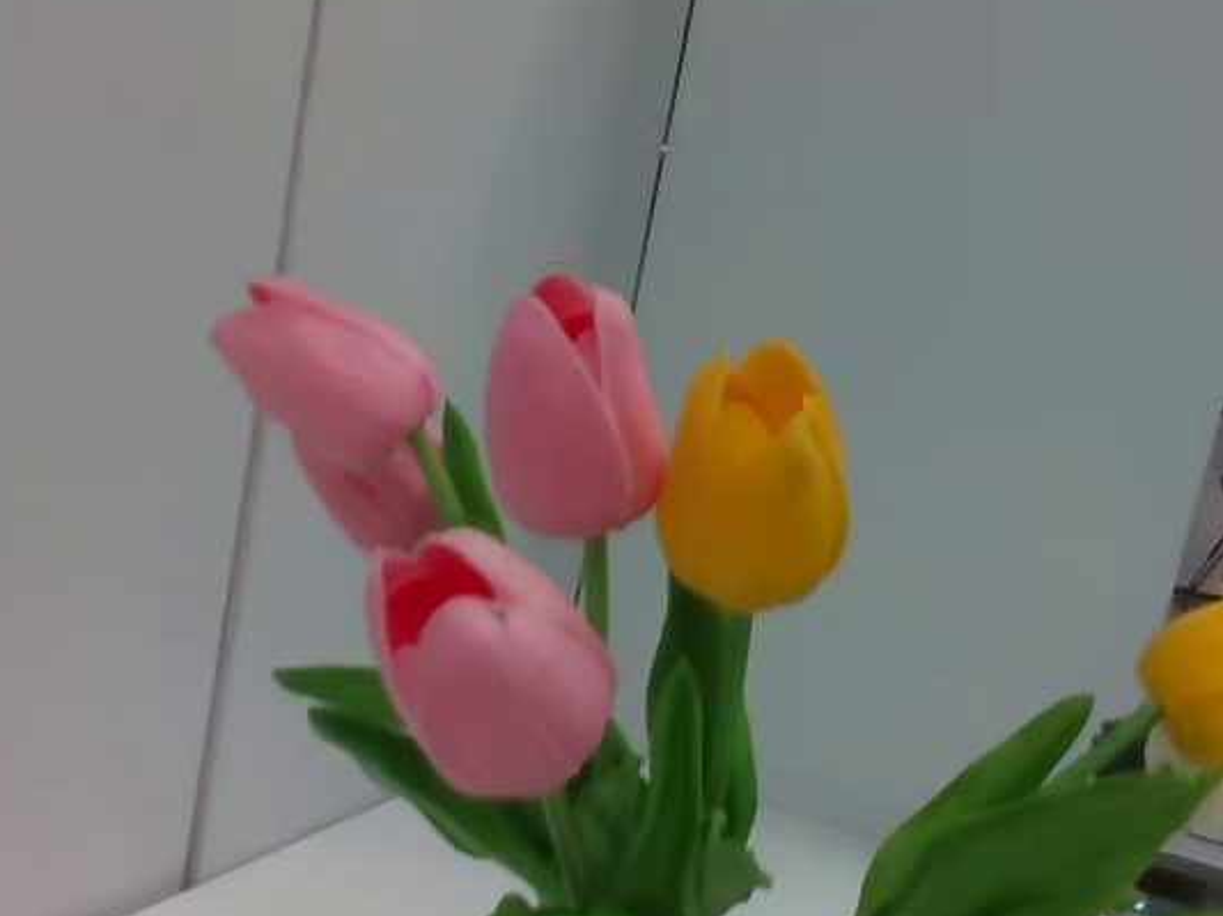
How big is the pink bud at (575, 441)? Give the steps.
Actual size ≈ 4.7 cm
Endpoints: (543, 280), (594, 532)
Apparent size = √((594 - 543)² + (532 - 280)²) = 257 px
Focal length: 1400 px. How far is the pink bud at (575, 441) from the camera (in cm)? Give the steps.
Depth = focal length × actual size / apparent size = 1400 × 4.7 / 257 = 25.6 cm
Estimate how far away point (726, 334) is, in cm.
101.7
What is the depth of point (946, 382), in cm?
95.4
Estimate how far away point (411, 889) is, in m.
0.775
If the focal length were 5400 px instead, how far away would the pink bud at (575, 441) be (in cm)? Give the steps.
Depth = focal length × actual size / apparent size = 5400 × 4.7 / 257 = 98.8 cm
